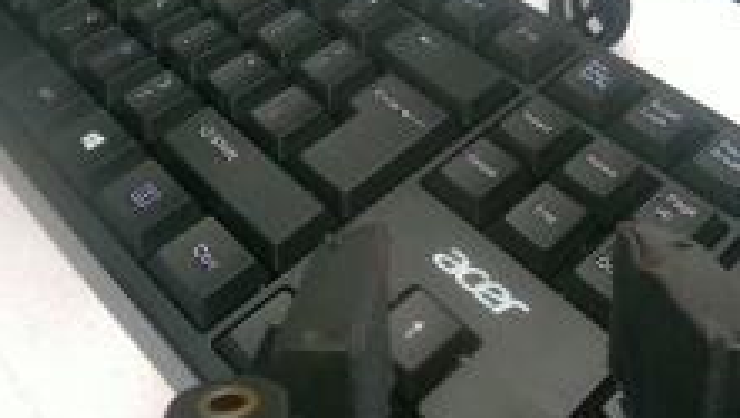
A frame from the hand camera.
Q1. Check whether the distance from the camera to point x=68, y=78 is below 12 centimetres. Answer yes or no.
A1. no

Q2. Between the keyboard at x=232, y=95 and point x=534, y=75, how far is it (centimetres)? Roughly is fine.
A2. 7 centimetres

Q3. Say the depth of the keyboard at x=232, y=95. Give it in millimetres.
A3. 183 millimetres

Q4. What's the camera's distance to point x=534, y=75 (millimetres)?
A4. 180 millimetres

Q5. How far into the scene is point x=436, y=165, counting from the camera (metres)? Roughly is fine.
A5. 0.17 metres

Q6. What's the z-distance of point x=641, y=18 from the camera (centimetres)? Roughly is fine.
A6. 22 centimetres

